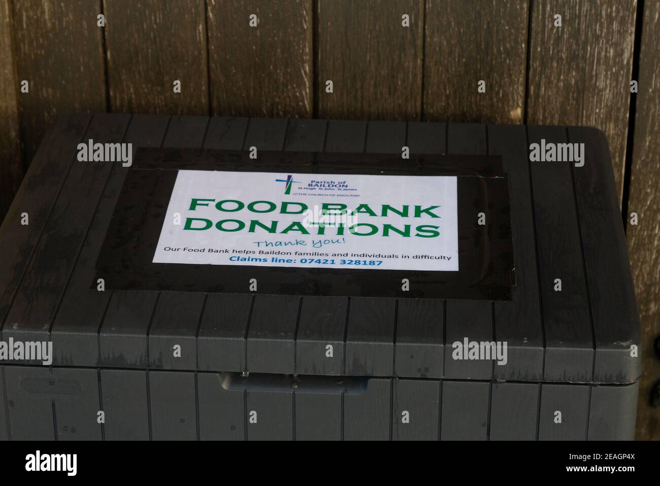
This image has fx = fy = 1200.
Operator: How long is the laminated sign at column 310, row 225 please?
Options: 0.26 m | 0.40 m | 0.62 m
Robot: 0.40 m
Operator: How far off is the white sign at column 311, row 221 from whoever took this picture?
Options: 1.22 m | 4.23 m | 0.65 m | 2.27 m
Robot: 1.22 m
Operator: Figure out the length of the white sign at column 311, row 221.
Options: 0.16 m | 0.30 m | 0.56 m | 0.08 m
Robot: 0.30 m
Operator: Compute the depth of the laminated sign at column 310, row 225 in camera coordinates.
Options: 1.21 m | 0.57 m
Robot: 1.21 m
